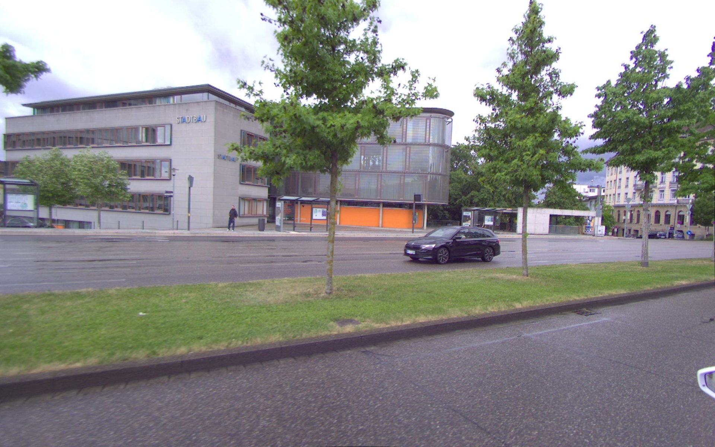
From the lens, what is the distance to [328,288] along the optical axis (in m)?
6.95

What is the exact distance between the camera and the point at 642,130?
1238 cm

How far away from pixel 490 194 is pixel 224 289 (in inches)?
2197

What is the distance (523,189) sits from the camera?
388 inches

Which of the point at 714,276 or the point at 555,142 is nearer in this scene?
the point at 555,142

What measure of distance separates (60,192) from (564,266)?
34780mm

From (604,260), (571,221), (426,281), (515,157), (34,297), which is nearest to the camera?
(34,297)

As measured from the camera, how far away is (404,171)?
141ft

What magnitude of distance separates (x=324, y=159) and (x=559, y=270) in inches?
321

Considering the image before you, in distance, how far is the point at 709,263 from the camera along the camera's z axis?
1368 cm

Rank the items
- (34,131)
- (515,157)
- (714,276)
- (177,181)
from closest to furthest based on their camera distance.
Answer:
(515,157)
(714,276)
(177,181)
(34,131)

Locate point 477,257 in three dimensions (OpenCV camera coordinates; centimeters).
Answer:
(519, 134, 1626)

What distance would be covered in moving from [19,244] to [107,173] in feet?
45.3

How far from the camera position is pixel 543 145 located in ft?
30.9

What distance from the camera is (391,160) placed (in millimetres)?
43218

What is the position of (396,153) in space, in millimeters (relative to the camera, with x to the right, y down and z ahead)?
(4220, -8230, 43115)

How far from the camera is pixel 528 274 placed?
9.86 meters

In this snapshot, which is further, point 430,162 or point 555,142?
point 430,162

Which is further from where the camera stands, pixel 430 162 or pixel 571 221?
pixel 571 221

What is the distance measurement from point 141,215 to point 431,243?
110 feet

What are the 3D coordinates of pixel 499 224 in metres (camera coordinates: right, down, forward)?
(21.69, -0.33, 57.10)

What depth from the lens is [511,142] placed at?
9.05 m

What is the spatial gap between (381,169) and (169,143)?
22.4m
